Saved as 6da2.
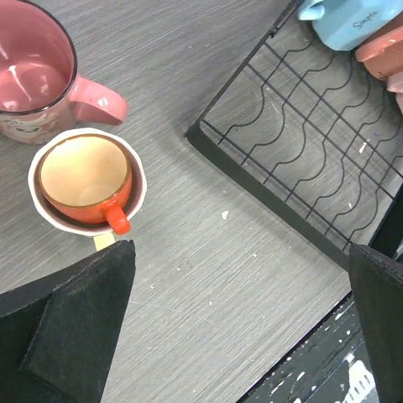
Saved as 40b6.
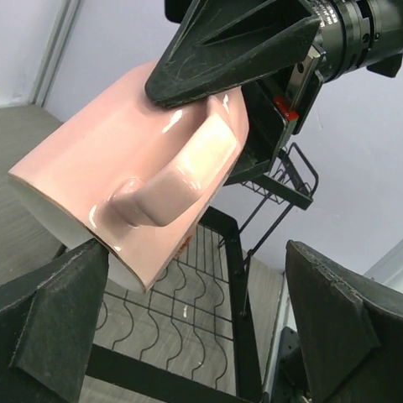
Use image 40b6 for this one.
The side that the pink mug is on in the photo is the left.
